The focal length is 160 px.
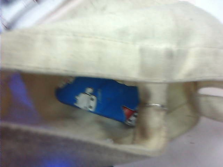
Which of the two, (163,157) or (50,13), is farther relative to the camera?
(50,13)

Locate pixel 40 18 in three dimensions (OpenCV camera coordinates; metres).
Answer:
(-0.201, -0.178, 0.439)

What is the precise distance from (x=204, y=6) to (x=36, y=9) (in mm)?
440

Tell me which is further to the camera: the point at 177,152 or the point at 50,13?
the point at 50,13

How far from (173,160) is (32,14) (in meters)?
0.509

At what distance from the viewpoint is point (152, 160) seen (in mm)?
187

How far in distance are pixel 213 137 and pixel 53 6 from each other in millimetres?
479

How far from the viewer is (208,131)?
0.605ft

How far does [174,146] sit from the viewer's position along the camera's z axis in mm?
186

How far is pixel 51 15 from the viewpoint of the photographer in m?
0.425

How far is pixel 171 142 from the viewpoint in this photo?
0.189 metres

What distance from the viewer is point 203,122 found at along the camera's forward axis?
190mm

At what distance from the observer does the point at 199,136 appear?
0.603 feet

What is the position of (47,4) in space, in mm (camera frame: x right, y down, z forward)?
(-191, -226, 460)

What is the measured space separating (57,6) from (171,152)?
0.444 meters

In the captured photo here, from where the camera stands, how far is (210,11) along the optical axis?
27.3 centimetres
